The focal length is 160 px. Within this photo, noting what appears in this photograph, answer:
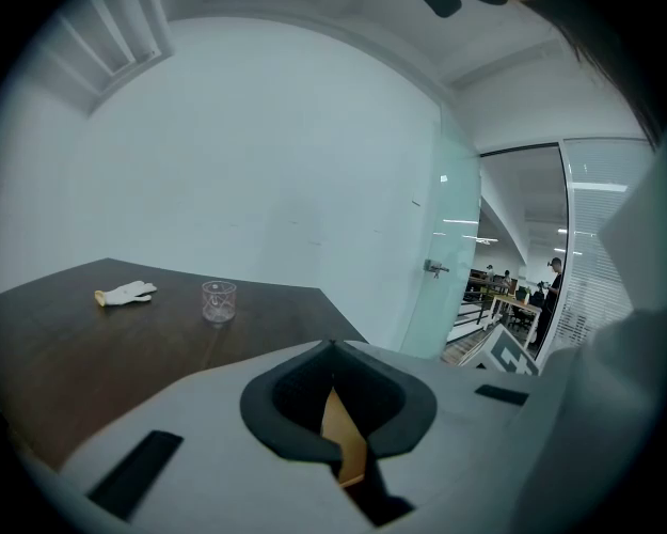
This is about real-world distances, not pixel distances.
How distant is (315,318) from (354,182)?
2.548 ft

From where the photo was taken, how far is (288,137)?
2.261 ft

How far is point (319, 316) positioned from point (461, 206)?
5.203 feet

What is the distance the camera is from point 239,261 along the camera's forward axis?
0.734 metres

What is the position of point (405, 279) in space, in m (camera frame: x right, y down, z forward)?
(0.550, 0.096, 1.187)

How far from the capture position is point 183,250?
61.5 cm

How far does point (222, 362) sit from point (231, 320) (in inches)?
6.44

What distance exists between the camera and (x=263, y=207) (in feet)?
2.385

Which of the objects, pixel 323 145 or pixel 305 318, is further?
pixel 323 145

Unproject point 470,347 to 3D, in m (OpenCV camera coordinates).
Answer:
(2.184, 1.304, 1.989)

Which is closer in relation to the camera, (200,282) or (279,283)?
(200,282)

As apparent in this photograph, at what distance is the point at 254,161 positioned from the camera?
660 mm

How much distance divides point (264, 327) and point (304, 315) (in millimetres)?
157

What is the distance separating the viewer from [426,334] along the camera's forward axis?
1.282 metres

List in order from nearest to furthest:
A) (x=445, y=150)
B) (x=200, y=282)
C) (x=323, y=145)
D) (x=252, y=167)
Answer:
(x=200, y=282)
(x=252, y=167)
(x=323, y=145)
(x=445, y=150)

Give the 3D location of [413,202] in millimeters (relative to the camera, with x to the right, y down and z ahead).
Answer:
(592, -477, 1079)

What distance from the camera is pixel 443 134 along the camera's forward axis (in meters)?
1.003

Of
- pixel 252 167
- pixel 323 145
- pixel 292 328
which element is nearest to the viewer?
pixel 292 328

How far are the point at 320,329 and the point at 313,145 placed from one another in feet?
2.912

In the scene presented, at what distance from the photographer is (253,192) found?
27.29 inches

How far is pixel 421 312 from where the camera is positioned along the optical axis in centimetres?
115.9

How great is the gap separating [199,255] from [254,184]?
440 mm

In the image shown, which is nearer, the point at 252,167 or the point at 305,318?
the point at 305,318
